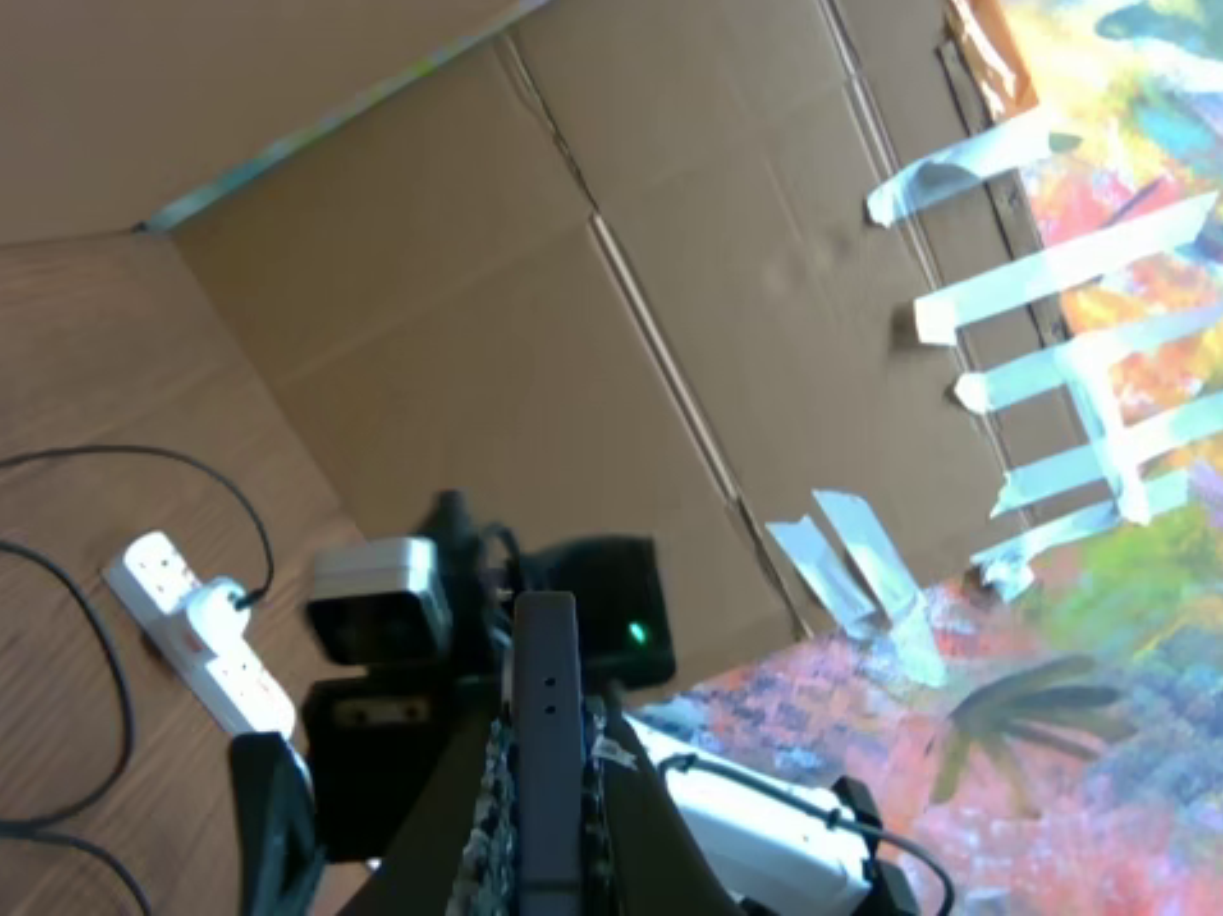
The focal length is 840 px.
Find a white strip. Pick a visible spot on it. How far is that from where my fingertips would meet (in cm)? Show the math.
Where the fingertips would meet: at (554, 751), depth: about 9.5 cm
White strip: at (1109, 249), depth: about 90.4 cm
Forward = object depth - fingertip depth = 90.4 - 9.5 = 80.9 cm
Right of the fingertips: about 60.0 cm
Down from the fingertips: about -26.1 cm
Total distance = sqrt(forward^2 + right^2 + down^2) = sqrt(80.9^2 + 60.0^2 + (-26.1)^2) = 104.0 cm
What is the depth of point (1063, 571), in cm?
102.7
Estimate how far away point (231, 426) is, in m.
0.893
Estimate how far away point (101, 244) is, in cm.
82.1
